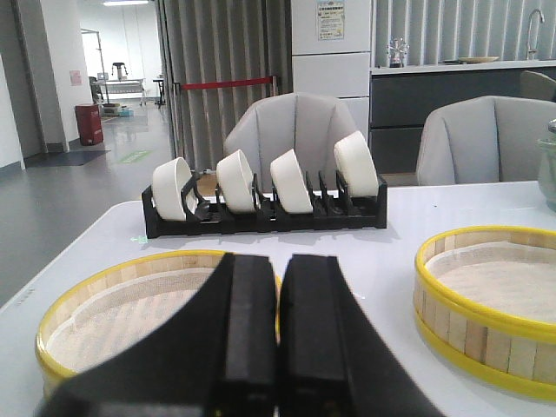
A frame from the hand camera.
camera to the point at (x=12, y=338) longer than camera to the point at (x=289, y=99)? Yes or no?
No

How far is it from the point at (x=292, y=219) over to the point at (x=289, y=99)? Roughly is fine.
Approx. 931 mm

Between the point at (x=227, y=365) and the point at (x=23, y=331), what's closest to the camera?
The point at (x=227, y=365)

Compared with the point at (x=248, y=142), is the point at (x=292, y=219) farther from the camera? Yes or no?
No

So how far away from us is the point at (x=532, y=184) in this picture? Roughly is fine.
Approx. 908 mm

